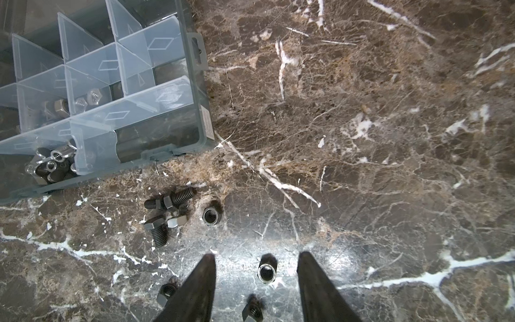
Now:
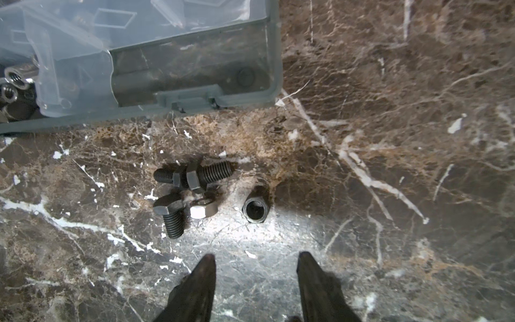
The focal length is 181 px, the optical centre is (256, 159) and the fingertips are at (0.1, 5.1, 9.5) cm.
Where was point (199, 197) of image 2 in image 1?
[175, 215]
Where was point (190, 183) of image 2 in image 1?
[166, 204]
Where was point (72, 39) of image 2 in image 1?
[93, 128]
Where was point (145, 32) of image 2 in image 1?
[136, 117]
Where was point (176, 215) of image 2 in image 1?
[160, 229]
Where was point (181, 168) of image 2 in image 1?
[161, 196]
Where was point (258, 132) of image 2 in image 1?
[209, 165]
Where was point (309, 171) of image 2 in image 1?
[243, 185]
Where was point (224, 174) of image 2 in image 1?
[188, 196]
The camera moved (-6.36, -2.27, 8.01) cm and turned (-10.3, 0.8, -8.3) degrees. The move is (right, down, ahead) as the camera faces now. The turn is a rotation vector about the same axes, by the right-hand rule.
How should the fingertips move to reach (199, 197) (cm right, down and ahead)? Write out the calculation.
In image 1: (175, 215)
Lens distortion: small
Without the rotation = (175, 215) rotated by (10.3, -0.8, 8.3) degrees = (170, 169)
Parallax in x = 170 − 199 = -29 px
Pixels from centre = 170 − 256 = -86 px
Depth = (focal length × move right − pixels from centre × move ahead) ÷ parallax = (181 × (-6.36) − (-86) × 8.01) ÷ (-29) = (-1151.16 − (-688.86)) ÷ (-29) = -462.3 ÷ (-29) = 15.9 cm
Right of the camera ≈ -5.0 cm
Down from the camera ≈ 3.1 cm
From the fingertips = (right, down, depth) − fingertips = (-5.0, 3.1, 15.9) − (0.1, 5.1, 9.5) = (-5.1, -2.0, 6.4) cm
Between the fingers? no
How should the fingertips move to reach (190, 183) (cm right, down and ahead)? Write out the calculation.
In image 1: (166, 204)
Lens distortion: small
Without the rotation = (166, 204) rotated by (10.3, -0.8, 8.3) degrees = (162, 158)
Parallax in x = 162 − 190 = -28 px
Pixels from centre = 162 − 256 = -94 px
Depth = (focal length × move right − pixels from centre × move ahead) ÷ parallax = (181 × (-6.36) − (-94) × 8.01) ÷ (-28) = (-1151.16 − (-752.94)) ÷ (-28) = -398.22 ÷ (-28) = 14.2 cm
Right of the camera = (x − centre x) × depth ÷ focal length = (190 − 256) × 14.2 ÷ 181 = -5.2 cm
Down from the camera = (y − centre y) × depth ÷ focal length = (183 − 159) × 14.2 ÷ 181 = 1.9 cm
From the fingertips = (right, down, depth) − fingertips = (-5.2, 1.9, 14.2) − (0.1, 5.1, 9.5) = (-5.3, -3.2, 4.7) cm
Between the fingers? no
